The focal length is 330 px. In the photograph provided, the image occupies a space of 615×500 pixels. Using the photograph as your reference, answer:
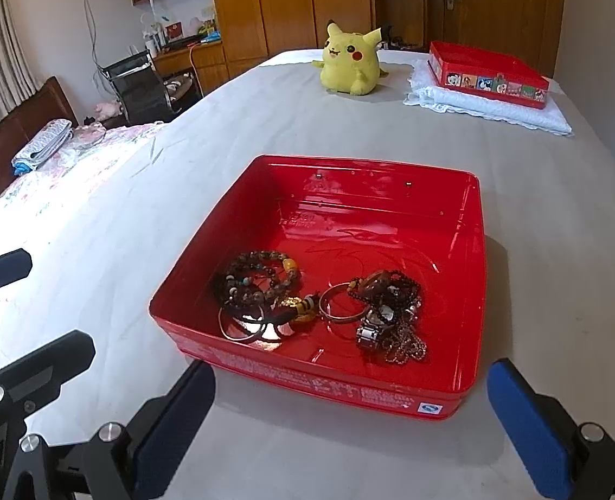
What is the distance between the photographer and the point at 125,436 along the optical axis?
66 mm

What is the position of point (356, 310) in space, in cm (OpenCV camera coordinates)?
(4.3, 5.4, 29.1)

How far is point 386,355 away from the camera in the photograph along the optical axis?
25.5 cm

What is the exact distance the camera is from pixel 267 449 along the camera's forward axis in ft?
0.707

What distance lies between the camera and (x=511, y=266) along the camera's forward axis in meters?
0.293

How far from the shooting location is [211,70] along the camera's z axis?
2.249 meters

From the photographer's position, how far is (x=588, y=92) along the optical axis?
1230 mm

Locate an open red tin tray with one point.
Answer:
(467, 263)

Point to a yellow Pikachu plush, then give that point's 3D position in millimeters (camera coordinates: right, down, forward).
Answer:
(351, 57), at (74, -384, 579)

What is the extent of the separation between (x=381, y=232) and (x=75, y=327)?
1.264 feet

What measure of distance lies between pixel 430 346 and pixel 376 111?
0.471 m

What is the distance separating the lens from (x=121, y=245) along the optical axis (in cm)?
41.6

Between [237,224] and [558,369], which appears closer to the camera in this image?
[558,369]

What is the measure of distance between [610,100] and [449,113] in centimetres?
136.6

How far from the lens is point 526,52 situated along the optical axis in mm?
1784

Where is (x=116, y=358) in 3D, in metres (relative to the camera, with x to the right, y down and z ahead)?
(-0.202, 0.106, 0.290)

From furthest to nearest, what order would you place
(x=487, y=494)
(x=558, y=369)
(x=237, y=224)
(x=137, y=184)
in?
(x=137, y=184) → (x=237, y=224) → (x=558, y=369) → (x=487, y=494)

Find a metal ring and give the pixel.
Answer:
[339,302]

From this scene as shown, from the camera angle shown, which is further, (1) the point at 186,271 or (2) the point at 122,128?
(2) the point at 122,128

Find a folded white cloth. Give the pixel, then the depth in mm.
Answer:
(492,106), 526 mm

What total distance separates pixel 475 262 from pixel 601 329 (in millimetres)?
161
